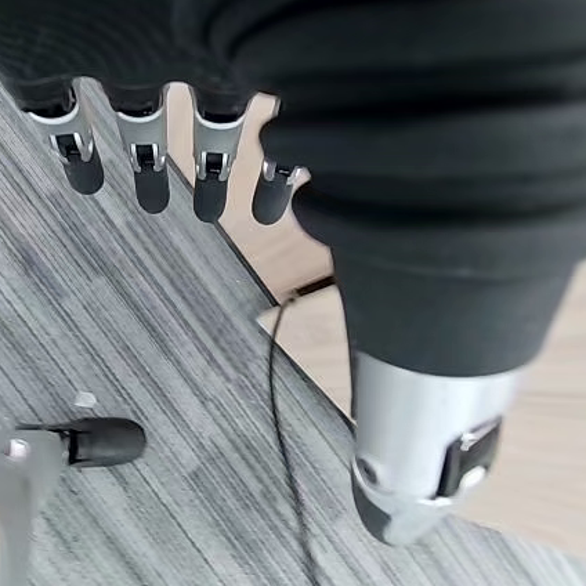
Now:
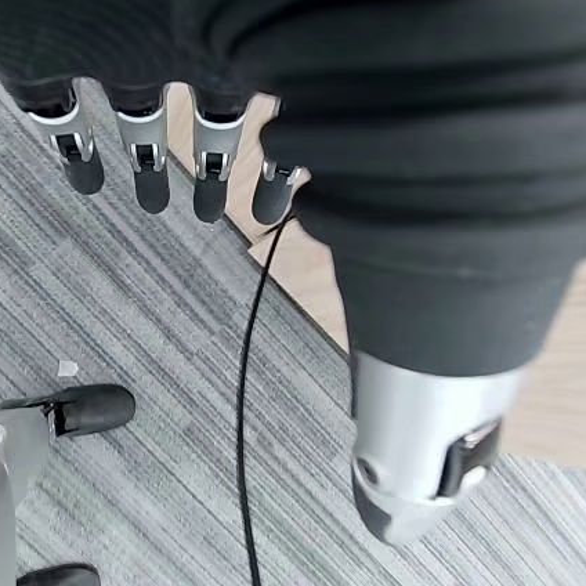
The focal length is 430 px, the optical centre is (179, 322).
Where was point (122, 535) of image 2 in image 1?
[116, 575]
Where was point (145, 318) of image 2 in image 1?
[165, 358]
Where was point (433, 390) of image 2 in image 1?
on the gripper
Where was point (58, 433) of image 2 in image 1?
[70, 461]
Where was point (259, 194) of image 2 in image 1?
on the gripper
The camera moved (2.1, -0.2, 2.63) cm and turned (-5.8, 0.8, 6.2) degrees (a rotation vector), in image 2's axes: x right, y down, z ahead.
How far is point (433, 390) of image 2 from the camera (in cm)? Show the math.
In image 1: it moves with the camera, so can't triangulate
Depth by eye ≈ 7.0 cm
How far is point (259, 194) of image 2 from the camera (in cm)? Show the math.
In image 1: it moves with the camera, so can't triangulate
Depth by eye ≈ 16.2 cm
